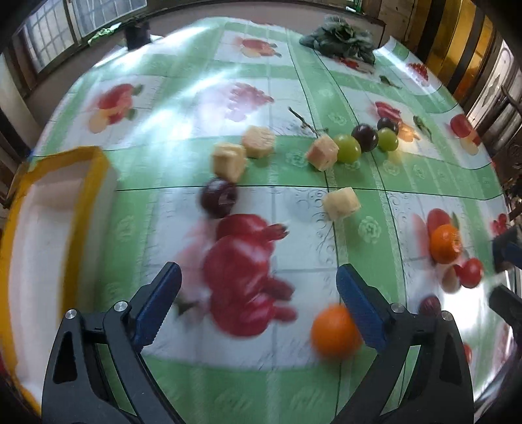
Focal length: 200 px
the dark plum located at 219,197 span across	2.6 cm
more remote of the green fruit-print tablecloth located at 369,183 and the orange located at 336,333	the green fruit-print tablecloth
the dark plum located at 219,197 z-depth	13.4 cm
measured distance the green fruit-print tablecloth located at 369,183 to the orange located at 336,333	13.8 cm
